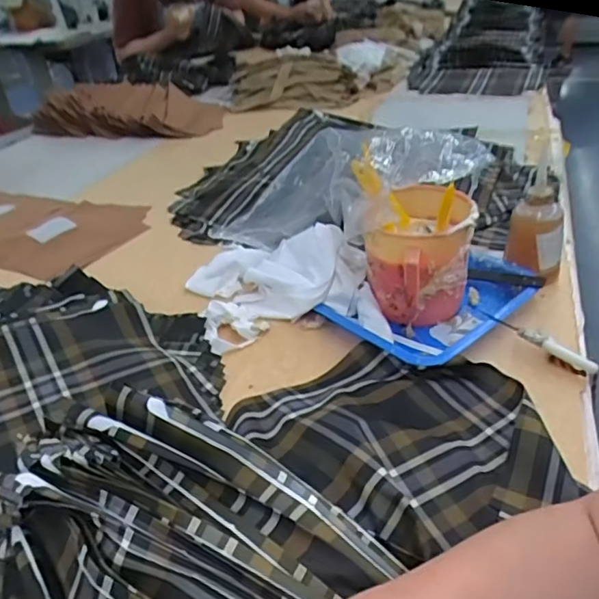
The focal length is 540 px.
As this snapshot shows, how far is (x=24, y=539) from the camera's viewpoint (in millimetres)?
374

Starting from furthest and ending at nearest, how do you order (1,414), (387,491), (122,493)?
(1,414)
(387,491)
(122,493)

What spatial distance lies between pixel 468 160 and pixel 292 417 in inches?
12.49

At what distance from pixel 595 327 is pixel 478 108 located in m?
0.942

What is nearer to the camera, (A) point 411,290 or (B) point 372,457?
(B) point 372,457

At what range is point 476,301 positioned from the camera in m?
0.644

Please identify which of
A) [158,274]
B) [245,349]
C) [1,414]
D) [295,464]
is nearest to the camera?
[295,464]

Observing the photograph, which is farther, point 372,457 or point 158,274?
point 158,274

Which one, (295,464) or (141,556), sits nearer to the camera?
(141,556)

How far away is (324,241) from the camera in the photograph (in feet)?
2.152

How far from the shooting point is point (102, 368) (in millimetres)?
549

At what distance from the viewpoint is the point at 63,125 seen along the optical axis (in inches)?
48.51

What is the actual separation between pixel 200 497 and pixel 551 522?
0.227 metres

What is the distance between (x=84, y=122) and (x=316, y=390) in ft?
3.212

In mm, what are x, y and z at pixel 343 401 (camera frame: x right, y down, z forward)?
(40, 93, 496)

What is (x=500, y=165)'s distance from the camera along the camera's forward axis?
93.1 centimetres

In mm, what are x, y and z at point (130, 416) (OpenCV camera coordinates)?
(-132, 91, 425)

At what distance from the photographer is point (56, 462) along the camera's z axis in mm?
371

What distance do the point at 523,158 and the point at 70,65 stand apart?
7.480 ft

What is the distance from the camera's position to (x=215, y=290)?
0.701 meters

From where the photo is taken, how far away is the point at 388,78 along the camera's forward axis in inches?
51.81

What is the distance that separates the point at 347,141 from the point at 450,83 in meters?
1.126

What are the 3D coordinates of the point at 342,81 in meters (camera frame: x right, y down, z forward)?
(0.099, -0.495, 1.235)
